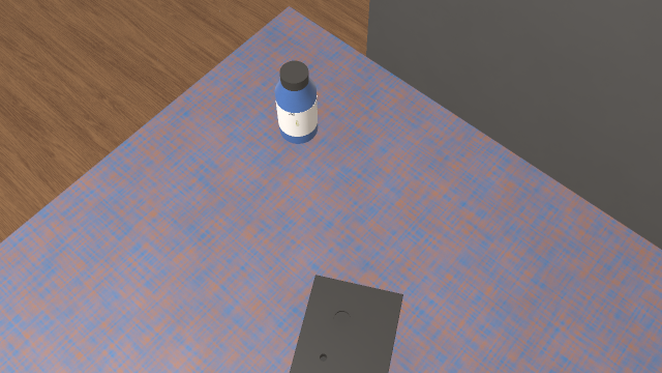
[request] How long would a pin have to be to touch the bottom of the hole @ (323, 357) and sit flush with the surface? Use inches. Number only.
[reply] 0.4
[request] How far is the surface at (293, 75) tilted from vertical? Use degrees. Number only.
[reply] 90
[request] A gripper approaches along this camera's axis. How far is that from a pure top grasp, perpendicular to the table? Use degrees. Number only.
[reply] 30
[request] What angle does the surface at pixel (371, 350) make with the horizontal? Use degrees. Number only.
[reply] 0
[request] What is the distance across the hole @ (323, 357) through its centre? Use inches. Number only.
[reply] 0.3
